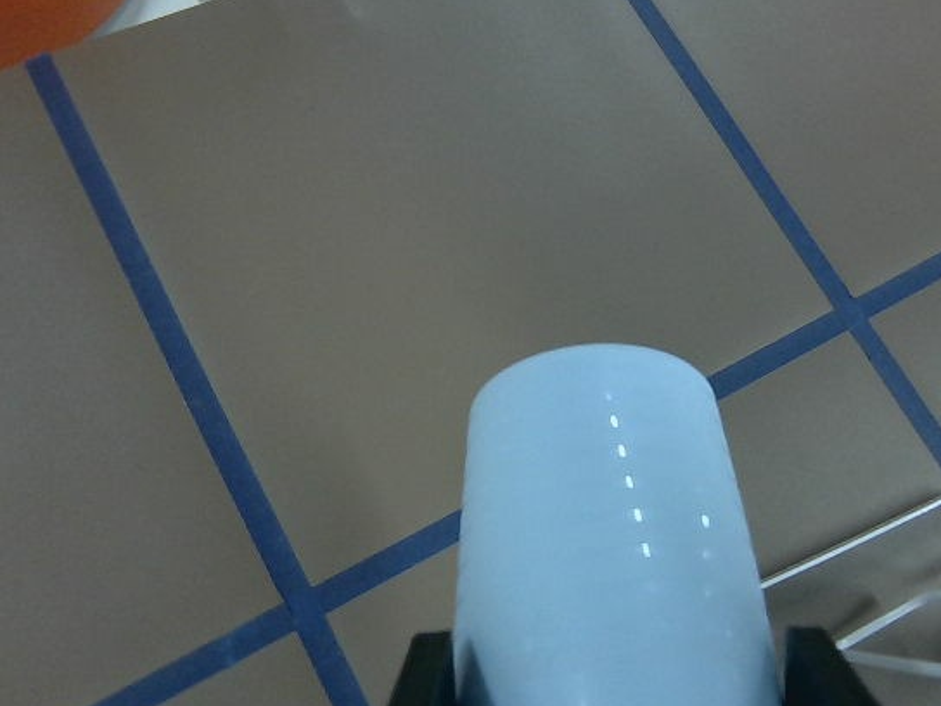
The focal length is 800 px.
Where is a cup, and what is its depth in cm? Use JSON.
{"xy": [608, 552], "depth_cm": 13.9}
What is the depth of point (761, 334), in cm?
32.2
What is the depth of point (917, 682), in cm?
28.8
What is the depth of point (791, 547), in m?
0.30
